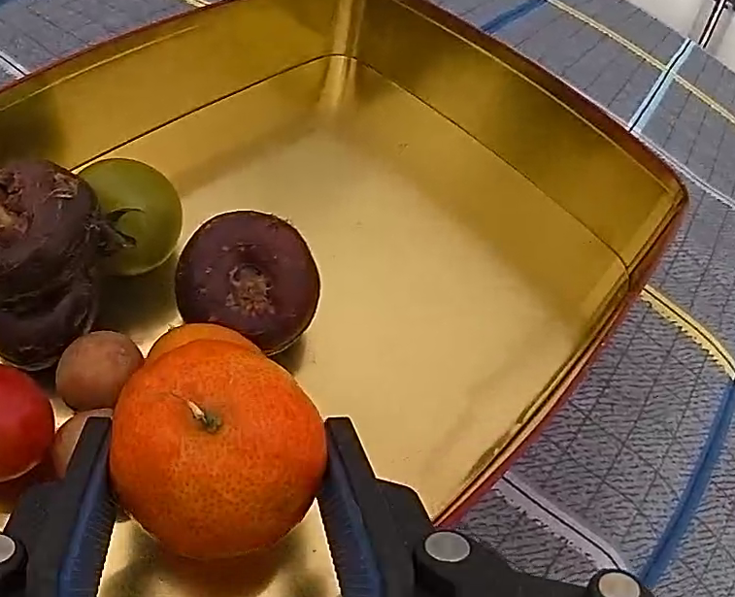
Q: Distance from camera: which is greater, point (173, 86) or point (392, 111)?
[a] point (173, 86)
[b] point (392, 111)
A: [b] point (392, 111)
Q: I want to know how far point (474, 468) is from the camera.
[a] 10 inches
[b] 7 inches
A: [b] 7 inches
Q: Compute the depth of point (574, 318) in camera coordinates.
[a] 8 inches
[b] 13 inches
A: [a] 8 inches
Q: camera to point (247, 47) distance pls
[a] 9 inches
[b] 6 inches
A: [a] 9 inches
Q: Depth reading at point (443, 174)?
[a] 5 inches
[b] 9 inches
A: [b] 9 inches
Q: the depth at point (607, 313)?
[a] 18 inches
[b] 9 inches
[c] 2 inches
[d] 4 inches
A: [b] 9 inches
